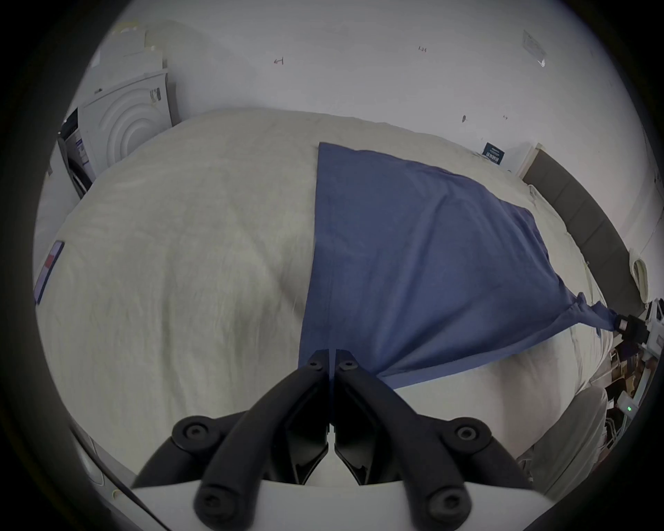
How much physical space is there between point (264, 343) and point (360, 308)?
0.318ft

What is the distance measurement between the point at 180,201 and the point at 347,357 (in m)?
0.324

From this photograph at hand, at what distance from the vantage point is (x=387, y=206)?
0.918 ft

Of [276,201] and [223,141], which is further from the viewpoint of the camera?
[223,141]

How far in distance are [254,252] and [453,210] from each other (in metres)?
0.340

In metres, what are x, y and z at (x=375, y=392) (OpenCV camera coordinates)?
(0.017, 0.050, 0.066)

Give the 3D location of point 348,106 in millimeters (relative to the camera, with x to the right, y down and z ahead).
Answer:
(74, -770, 743)

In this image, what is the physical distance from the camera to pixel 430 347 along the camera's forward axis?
0.175 metres

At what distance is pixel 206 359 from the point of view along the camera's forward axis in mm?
138

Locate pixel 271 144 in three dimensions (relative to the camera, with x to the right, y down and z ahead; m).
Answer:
(-0.140, -0.279, 0.379)

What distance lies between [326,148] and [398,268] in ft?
1.024

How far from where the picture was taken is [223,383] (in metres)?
0.130

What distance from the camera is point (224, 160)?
12.35 inches

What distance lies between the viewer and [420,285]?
21.6 cm

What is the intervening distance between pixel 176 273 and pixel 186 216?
98mm

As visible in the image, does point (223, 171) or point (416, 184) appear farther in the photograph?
point (416, 184)

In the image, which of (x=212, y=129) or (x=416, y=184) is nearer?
(x=416, y=184)

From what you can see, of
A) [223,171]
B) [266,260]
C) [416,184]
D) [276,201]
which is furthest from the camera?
[416,184]

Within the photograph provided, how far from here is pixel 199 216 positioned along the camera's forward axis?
0.226 meters

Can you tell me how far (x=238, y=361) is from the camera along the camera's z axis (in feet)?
0.472

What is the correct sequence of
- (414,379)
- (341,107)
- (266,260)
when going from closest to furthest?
(414,379) < (266,260) < (341,107)

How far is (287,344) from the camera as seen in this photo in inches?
6.30

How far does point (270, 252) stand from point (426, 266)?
190 millimetres
